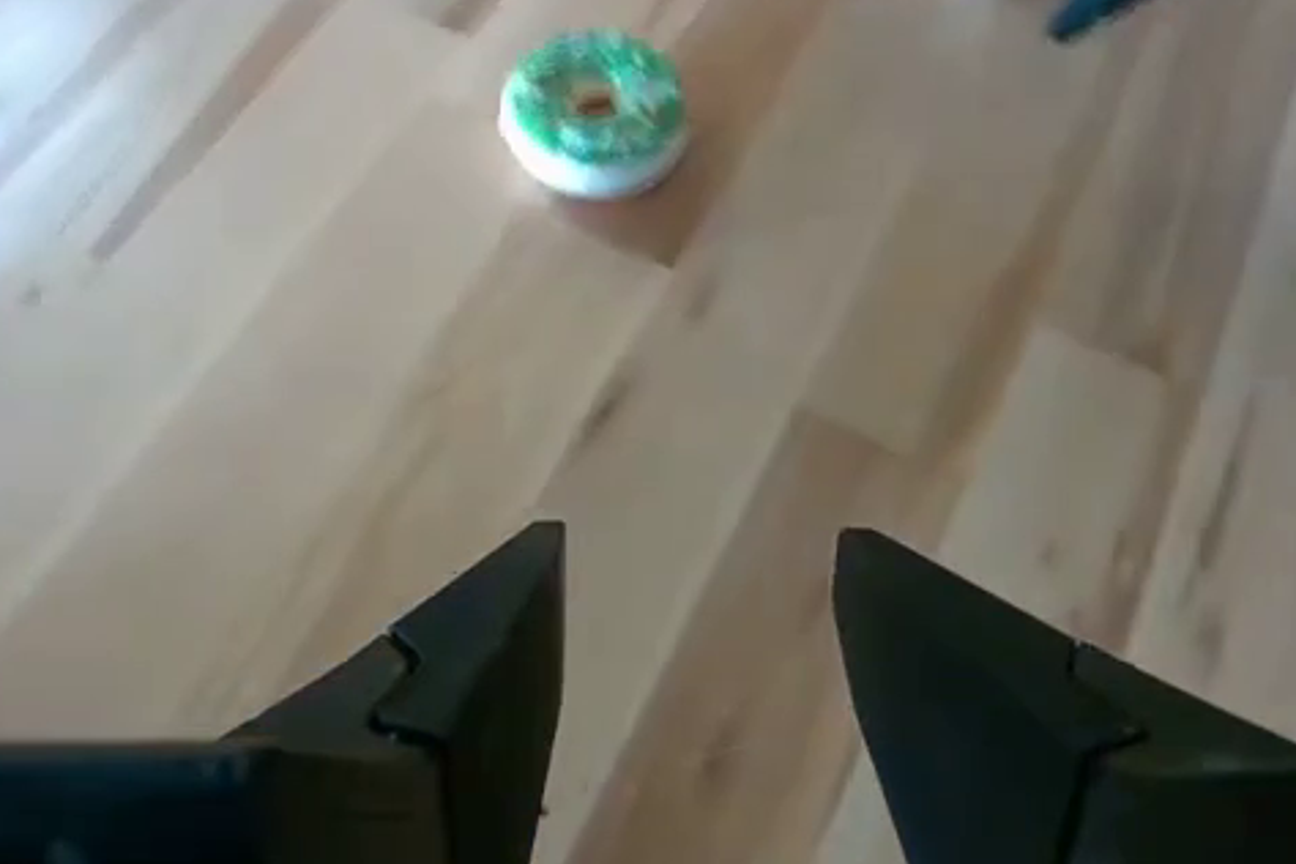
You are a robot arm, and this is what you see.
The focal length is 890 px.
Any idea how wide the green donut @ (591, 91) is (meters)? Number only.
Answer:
0.048
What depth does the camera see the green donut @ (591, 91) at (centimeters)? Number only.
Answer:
23.6
